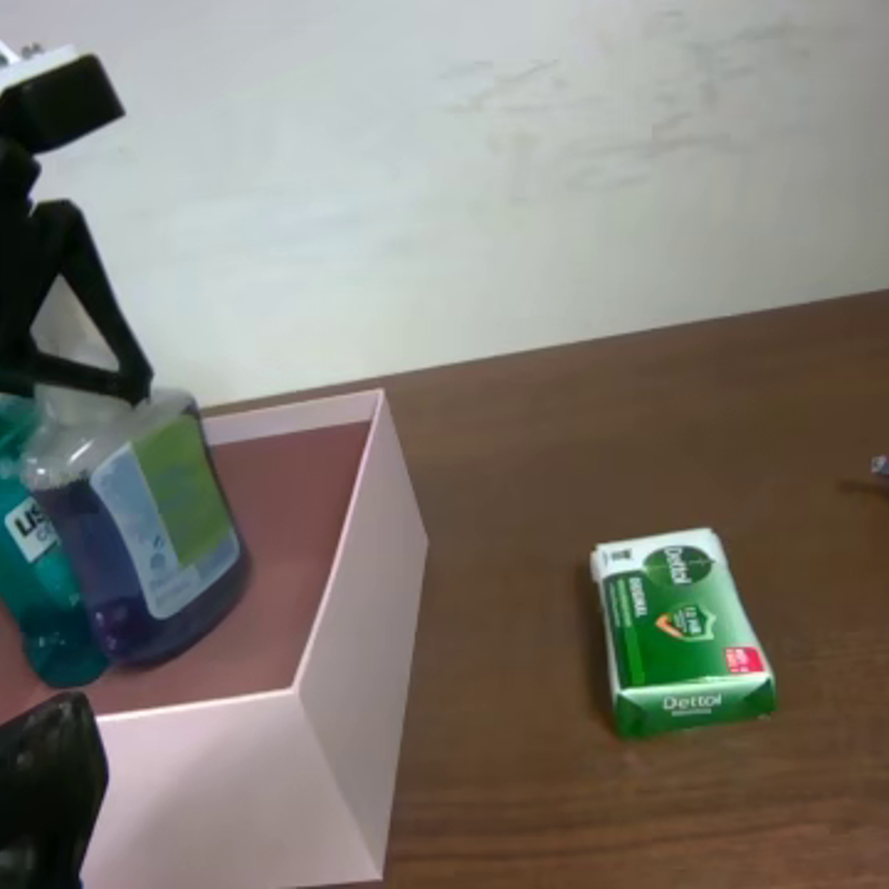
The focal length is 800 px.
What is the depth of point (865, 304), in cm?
58.7
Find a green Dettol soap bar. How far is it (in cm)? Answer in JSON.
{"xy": [687, 663], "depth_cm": 28.9}
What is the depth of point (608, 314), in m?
0.62
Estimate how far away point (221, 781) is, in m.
0.23
